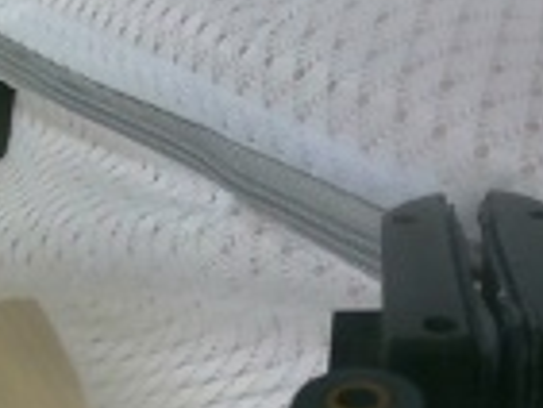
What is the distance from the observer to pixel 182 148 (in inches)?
6.37

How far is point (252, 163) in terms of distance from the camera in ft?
0.48

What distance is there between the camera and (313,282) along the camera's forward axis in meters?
0.14

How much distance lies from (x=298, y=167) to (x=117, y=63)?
49 mm

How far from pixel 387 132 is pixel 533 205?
0.124 feet

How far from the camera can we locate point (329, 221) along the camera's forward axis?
127 millimetres

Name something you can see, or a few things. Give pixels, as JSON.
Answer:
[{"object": "grey band", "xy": [213, 148]}]

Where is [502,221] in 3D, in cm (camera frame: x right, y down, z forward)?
(2.6, 0.2, 9.2)

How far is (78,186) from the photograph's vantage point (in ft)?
0.61

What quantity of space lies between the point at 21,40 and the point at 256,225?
0.07 m

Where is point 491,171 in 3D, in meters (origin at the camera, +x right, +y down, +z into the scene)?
(0.032, -0.005, 0.120)

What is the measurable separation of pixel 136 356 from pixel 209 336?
0.082ft

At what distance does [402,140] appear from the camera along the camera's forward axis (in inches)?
5.02

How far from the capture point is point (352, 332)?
85 millimetres

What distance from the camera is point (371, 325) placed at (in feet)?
0.28
